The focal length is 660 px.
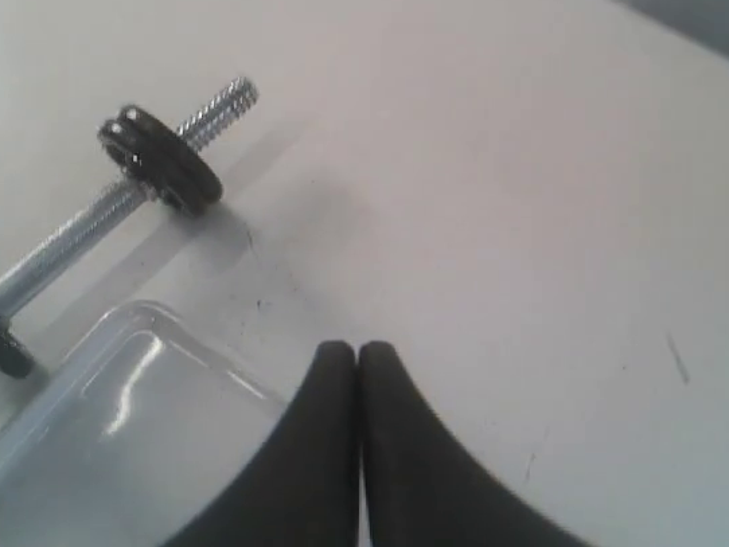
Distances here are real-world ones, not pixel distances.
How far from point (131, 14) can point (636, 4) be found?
490 mm

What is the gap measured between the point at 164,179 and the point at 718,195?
0.438 m

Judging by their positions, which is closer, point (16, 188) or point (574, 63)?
point (16, 188)

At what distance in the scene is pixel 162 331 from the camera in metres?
0.469

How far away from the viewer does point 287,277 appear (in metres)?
0.499

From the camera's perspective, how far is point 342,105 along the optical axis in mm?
584

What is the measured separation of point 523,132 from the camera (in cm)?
57.8

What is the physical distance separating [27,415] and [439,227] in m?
0.323

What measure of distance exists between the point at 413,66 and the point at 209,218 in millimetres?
244

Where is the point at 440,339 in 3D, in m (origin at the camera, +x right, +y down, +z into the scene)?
(0.055, 0.047, 0.484)

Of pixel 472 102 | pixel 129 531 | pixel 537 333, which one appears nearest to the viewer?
pixel 129 531

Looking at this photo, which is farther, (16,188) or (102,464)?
(16,188)

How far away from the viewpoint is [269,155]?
1.804 ft

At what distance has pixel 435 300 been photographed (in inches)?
19.65

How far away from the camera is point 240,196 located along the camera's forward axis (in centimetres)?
52.8

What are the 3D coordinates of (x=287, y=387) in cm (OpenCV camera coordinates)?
(-5.3, 7.8, 46.0)

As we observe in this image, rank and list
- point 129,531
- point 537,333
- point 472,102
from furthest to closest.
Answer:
point 472,102
point 537,333
point 129,531

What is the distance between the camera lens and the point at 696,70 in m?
0.620

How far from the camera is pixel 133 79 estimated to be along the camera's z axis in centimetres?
58.4

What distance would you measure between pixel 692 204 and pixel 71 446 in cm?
49.8

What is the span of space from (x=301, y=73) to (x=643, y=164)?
30.8cm

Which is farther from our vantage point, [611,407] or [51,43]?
[51,43]

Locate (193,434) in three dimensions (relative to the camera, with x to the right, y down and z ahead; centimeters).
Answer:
(-11.3, 10.6, 44.1)
